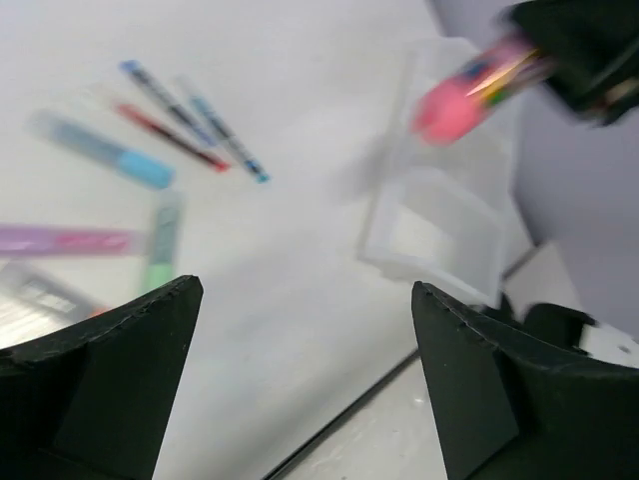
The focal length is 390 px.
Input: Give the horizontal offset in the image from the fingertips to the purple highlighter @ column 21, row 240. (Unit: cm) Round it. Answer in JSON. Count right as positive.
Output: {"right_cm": -23}
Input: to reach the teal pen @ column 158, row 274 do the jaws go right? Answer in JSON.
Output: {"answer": false}
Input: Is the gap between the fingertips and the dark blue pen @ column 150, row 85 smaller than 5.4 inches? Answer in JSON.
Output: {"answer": false}
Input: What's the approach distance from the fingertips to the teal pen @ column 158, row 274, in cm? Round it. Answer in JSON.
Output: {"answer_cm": 12}
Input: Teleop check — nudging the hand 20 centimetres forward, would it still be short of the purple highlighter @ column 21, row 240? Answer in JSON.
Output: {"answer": false}
